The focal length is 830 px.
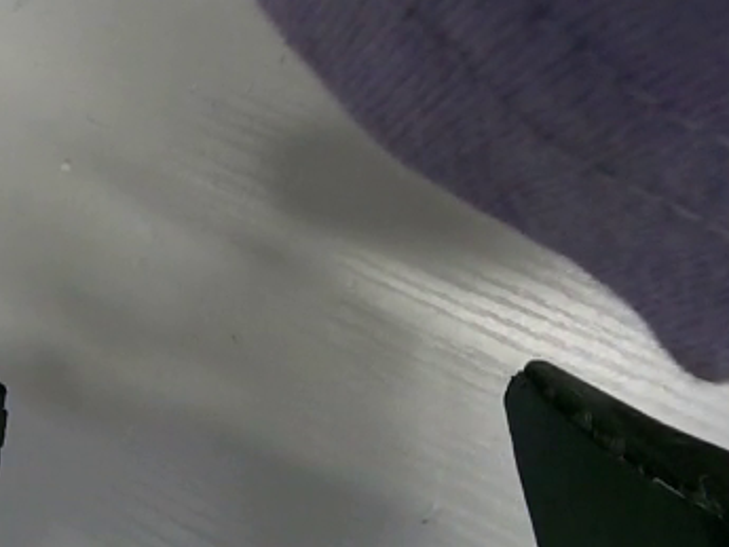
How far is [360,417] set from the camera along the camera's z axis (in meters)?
0.201

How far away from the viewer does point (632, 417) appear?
4.69 inches

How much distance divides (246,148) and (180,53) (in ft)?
0.092

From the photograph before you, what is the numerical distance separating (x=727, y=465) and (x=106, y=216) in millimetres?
145

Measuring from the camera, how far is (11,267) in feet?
0.637

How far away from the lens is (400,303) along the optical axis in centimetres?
20.1

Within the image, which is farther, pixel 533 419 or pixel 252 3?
pixel 252 3

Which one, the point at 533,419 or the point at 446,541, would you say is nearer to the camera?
the point at 533,419

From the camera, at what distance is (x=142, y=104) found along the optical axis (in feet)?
0.642

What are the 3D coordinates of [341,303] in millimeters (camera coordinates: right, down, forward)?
(-6, 7, 200)

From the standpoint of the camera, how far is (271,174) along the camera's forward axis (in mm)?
198

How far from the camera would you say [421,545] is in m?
0.203

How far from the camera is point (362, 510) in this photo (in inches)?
7.95

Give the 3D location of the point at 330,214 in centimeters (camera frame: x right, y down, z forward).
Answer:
(-0.8, -1.4, 20.0)

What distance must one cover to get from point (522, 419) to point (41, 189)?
0.124m

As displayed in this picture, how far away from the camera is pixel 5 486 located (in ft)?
0.641

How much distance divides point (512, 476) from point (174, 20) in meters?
0.136

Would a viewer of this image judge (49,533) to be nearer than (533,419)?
No

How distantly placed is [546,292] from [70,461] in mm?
122

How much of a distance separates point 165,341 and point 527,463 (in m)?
0.093

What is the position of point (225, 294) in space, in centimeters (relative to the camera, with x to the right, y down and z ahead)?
(-3.4, 0.5, 19.8)
